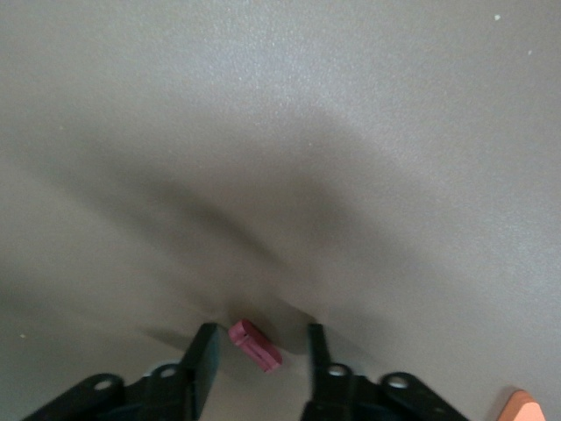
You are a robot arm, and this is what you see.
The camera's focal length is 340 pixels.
Question: What's the camera depth reading for the surface at (x=376, y=90), in centimetres?
Answer: 12.9

Question: 8 cm: is the surface at (x=353, y=32) farther than that from the camera? Write 1 for yes and 0 for no.
Answer: 1

Question: From the camera, how far is the surface at (x=230, y=93), in centimetres?
Answer: 12.7

Question: how far away is the surface at (x=180, y=338) from the camera in this shot
Use centimetres.
Answer: 15.3

Question: How much distance separates the camera from the surface at (x=287, y=403), in centimetres?
Answer: 16.5

